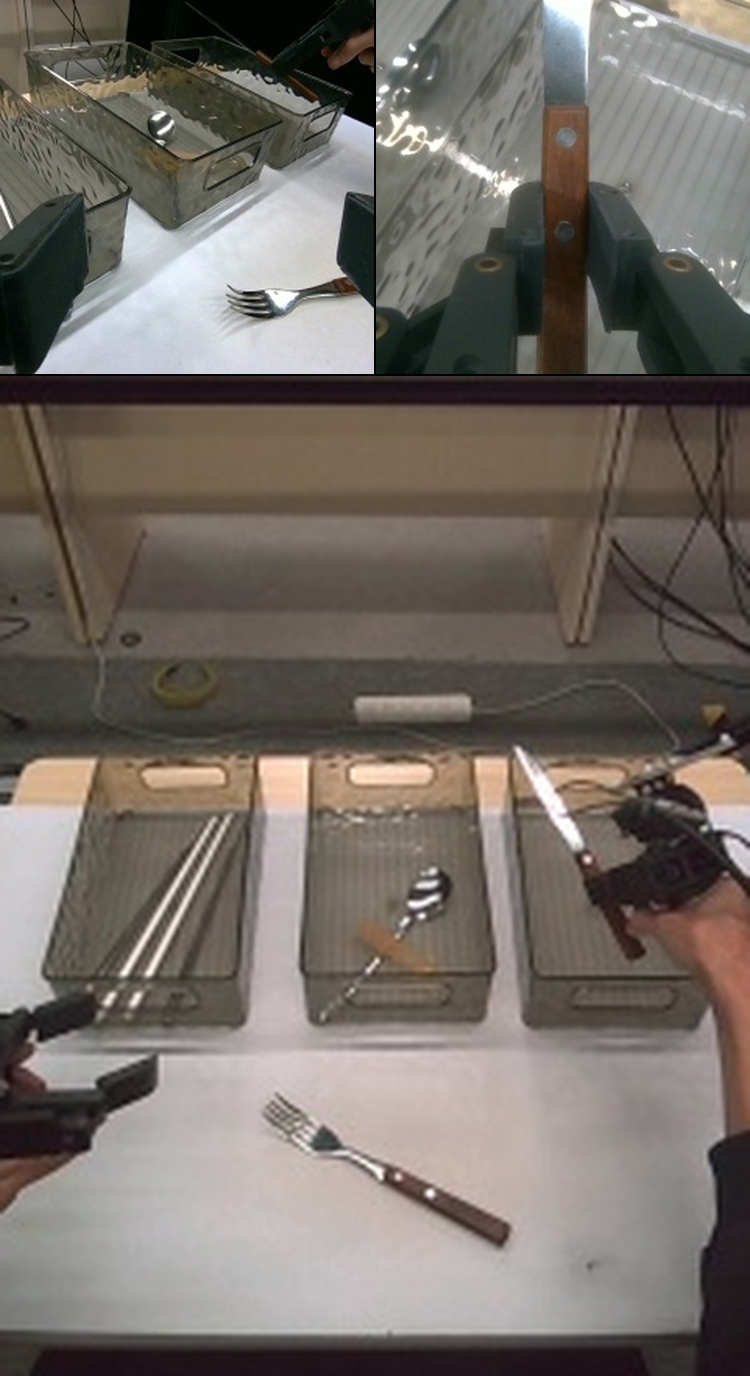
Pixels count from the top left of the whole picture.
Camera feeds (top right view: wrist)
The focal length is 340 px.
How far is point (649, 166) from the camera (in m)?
0.21
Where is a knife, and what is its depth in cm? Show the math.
Pixel: (563, 164)
Endpoints: (543, 186), (587, 187)
Size in pixels = √((587 − 543)² + (187 − 186)²) = 44 px
Physical size ≈ 1.1 cm
Distance = focal length × physical size / size in pixels = 340 × 1.1 / 44 = 8.5 cm
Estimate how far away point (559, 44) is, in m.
0.08
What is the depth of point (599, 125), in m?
0.22
